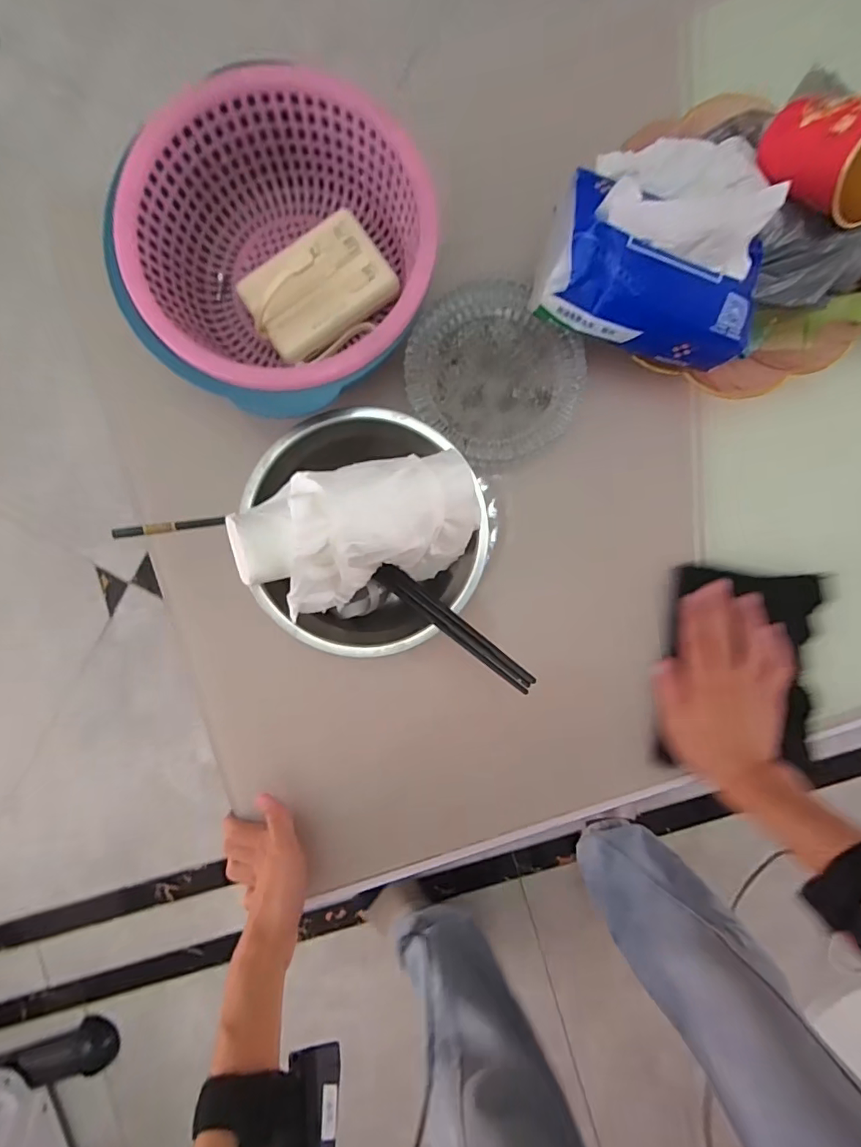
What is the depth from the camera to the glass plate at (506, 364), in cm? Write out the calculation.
Opposite edges: (427, 307), (559, 435)
Actual size parallel to the image plane ~ 15.6 cm
Size in pixels = sqrt((559 - 427)**2 + (435 - 307)**2) = 184 px
Focal length ~ 520 px
Distance = focal length * actual size / size in pixels = 520 * 15.6 / 184 = 44.1 cm
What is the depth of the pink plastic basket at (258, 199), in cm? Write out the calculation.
Opposite edges: (280, 64), (280, 392)
Actual size parallel to the image plane ~ 24.0 cm
Size in pixels = 392 - 64 = 328 px
Distance = focal length * actual size / size in pixels = 520 * 24.0 / 328 = 38.0 cm
